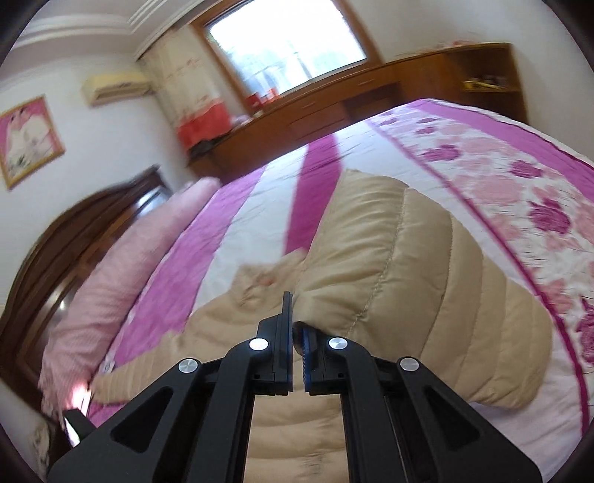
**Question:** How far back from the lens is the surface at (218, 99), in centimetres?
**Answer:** Estimated at 190.9cm.

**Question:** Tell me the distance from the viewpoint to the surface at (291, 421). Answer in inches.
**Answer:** Looks like 8.0in.

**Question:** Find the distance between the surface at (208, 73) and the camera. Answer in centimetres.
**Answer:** I'd estimate 176.7cm.

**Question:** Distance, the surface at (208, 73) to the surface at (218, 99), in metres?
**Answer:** Somewhere around 0.350m.

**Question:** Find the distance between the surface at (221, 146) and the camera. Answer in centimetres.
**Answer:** It's about 198.8cm away.

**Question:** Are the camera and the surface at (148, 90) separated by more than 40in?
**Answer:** Yes

